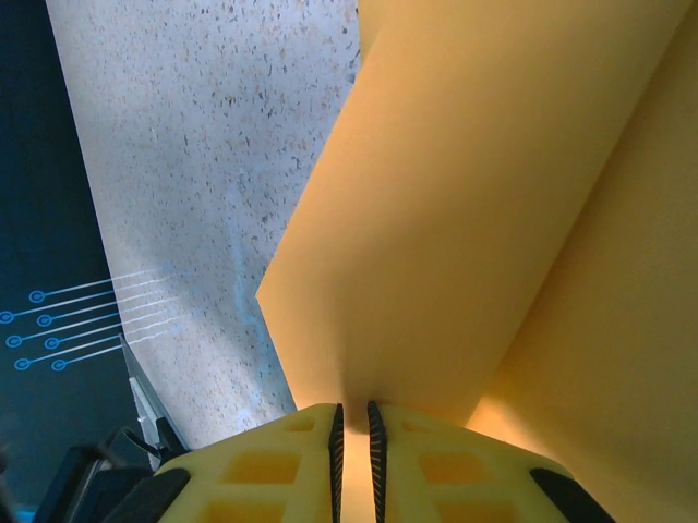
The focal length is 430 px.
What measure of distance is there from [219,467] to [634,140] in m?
0.08

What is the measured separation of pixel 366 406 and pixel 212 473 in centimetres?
4.2

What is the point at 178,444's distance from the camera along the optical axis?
1.481ft

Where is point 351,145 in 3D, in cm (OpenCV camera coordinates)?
(0.0, -2.3, 8.3)

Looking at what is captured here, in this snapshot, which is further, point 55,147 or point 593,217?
point 55,147

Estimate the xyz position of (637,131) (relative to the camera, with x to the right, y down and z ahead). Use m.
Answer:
(0.044, -0.021, 0.065)

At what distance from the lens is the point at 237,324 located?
222mm

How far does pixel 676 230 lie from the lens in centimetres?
6.3

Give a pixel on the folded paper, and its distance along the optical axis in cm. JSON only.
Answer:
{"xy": [457, 218], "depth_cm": 7.9}

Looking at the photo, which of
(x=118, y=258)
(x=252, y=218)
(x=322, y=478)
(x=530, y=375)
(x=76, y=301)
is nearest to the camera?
(x=322, y=478)

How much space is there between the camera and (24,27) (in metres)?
0.49

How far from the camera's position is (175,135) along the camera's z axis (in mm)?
230

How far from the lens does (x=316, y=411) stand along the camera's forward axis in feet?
0.27

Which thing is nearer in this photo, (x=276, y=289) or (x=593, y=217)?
(x=593, y=217)

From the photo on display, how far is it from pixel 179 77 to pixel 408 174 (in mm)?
173

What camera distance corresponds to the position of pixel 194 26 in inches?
6.98

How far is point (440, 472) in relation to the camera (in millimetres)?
68

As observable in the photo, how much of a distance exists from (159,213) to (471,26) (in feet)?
0.89
